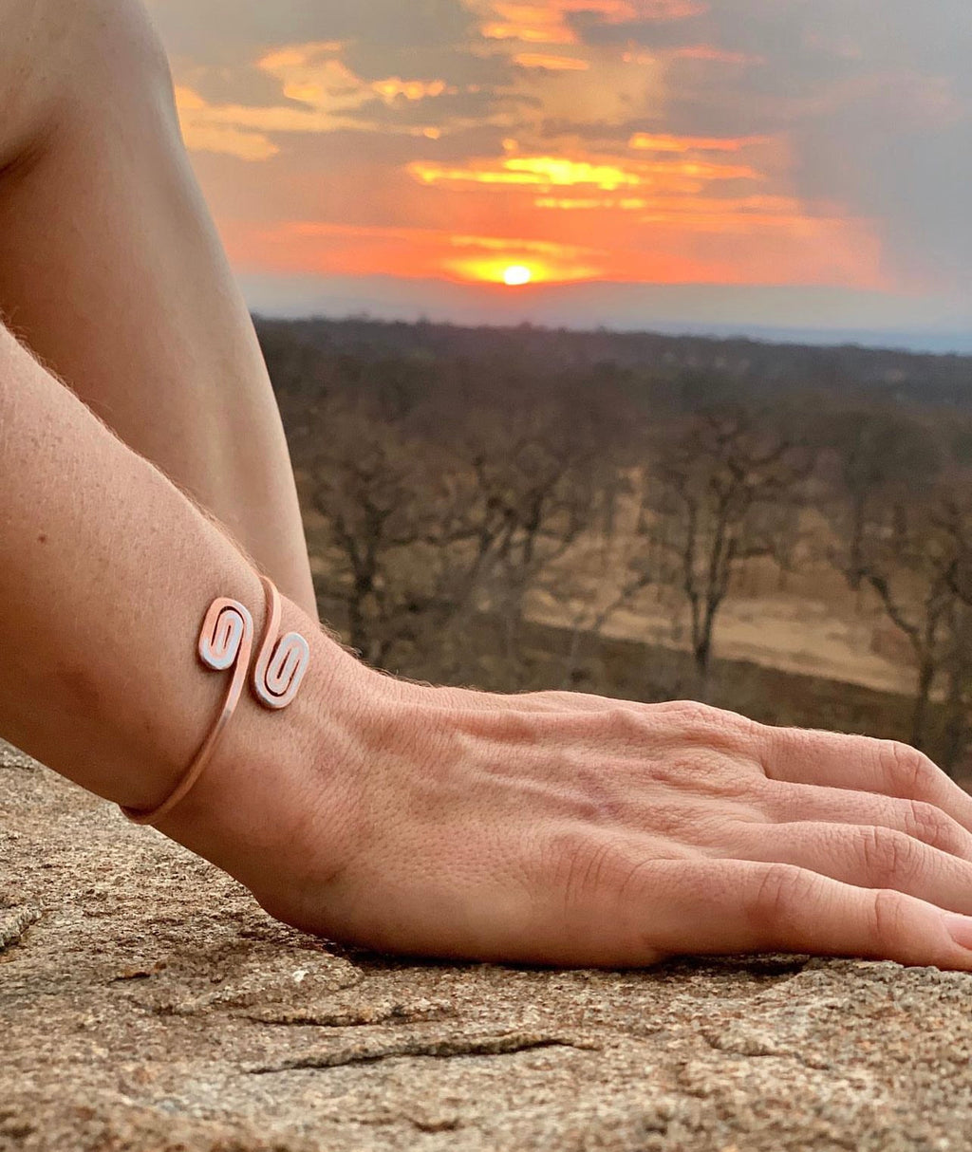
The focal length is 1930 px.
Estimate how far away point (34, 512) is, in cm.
40.7
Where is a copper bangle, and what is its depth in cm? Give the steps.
Position in the image: (236, 655)
Edge pixels: (154, 823), (278, 592)
Size in pixels = sqrt((278 - 154)^2 + (823 - 592)^2) = 262 px
Real size ≈ 6.0 cm
Distance = focal length * real size / size in pixels = 1930 * 6.0 / 262 = 44.2 cm
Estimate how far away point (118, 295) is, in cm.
57.6
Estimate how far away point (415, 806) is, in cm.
46.8
